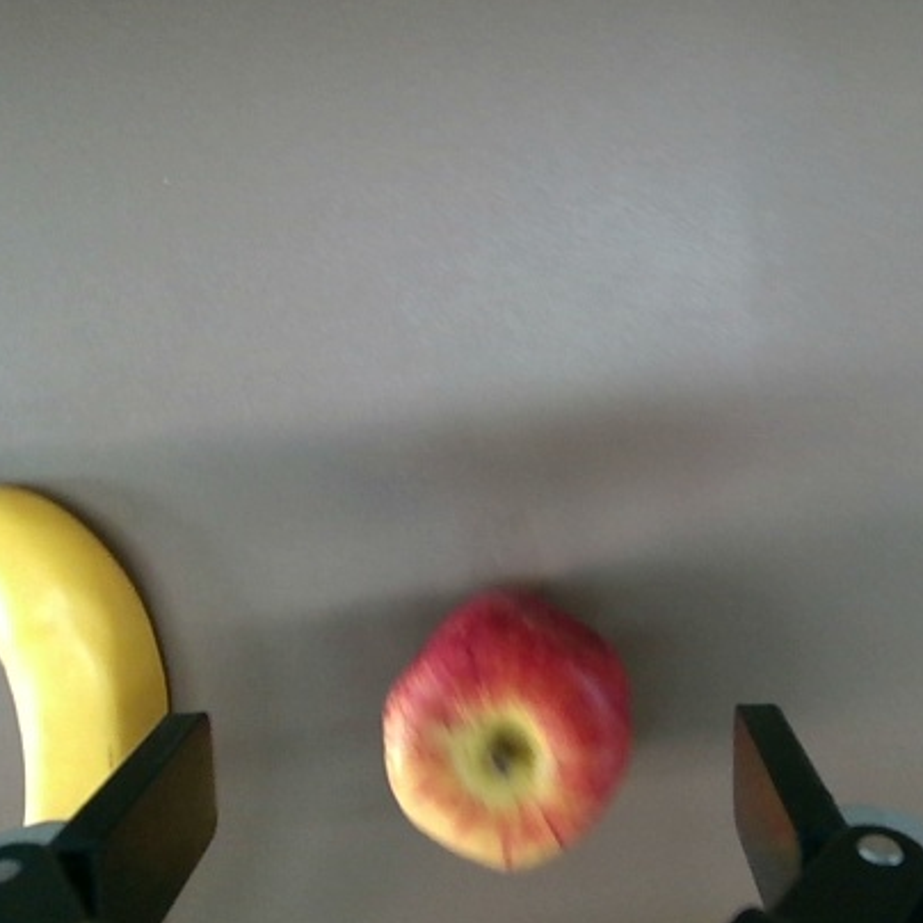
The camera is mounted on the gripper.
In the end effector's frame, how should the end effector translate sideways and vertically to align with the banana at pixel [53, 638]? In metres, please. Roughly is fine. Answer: 0.14 m left / 0.02 m down.
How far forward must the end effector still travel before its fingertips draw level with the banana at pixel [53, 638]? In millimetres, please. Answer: Approx. 100 mm.
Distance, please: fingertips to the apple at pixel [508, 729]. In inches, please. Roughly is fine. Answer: Approx. 3 in.
